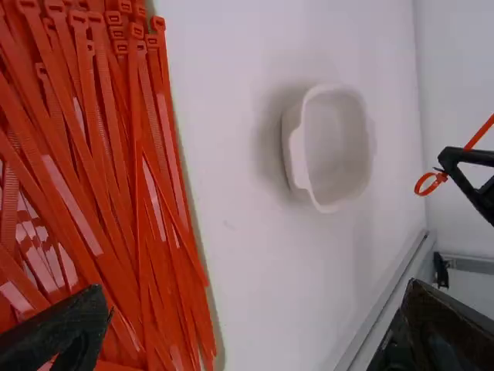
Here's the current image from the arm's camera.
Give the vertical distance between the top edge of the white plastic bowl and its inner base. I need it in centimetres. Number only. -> 4
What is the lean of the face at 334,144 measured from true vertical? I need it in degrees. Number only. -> 87
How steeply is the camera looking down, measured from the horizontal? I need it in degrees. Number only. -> 42
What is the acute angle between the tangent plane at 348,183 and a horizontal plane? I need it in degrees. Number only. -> 78
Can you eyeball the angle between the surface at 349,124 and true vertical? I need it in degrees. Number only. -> 17
